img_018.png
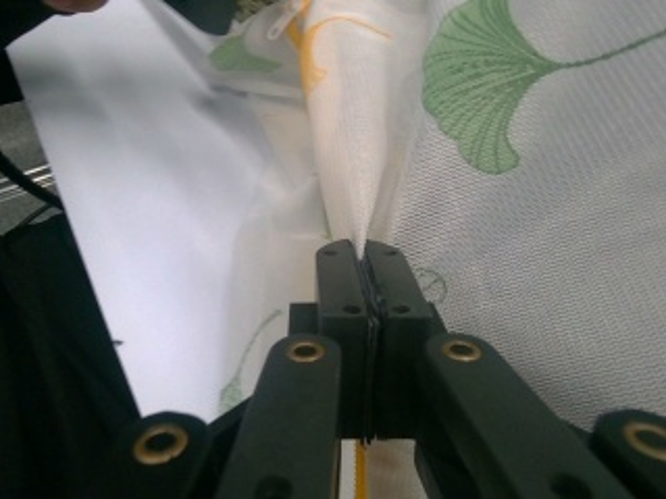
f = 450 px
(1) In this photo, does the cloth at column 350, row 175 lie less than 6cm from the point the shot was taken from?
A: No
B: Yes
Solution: A
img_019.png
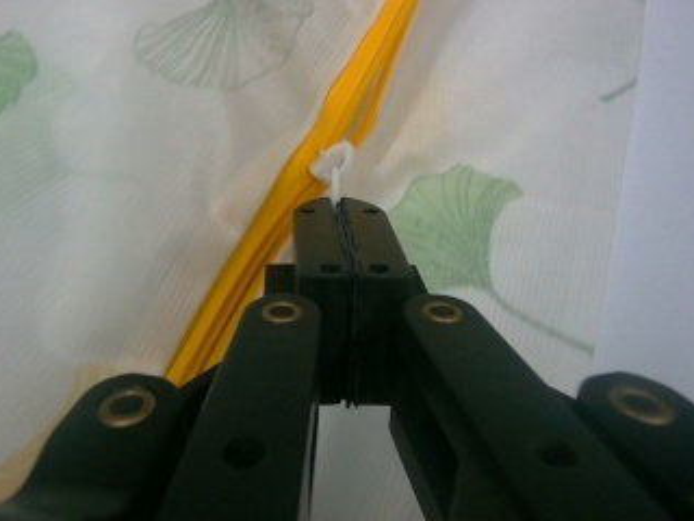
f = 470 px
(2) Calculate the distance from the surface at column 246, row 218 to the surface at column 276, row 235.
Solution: 0.9cm
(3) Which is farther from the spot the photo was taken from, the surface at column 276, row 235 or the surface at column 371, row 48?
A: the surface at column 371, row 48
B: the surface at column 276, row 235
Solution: A
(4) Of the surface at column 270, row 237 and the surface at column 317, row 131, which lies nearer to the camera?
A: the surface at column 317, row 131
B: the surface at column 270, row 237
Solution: B
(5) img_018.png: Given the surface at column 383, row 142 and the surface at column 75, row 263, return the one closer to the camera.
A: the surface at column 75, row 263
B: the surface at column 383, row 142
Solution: B
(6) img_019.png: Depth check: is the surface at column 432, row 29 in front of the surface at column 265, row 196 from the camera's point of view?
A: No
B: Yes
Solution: A
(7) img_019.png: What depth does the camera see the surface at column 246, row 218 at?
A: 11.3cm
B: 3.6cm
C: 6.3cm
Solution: A
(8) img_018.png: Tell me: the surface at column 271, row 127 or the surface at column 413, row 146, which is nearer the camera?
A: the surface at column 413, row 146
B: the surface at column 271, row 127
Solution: A
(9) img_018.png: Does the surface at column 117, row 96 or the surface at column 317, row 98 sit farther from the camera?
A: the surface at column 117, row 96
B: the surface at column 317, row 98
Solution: A
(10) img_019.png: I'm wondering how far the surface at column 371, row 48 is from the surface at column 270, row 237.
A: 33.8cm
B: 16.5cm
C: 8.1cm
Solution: C
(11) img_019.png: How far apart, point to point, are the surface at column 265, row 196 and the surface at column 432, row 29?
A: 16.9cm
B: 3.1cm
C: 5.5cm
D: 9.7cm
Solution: D
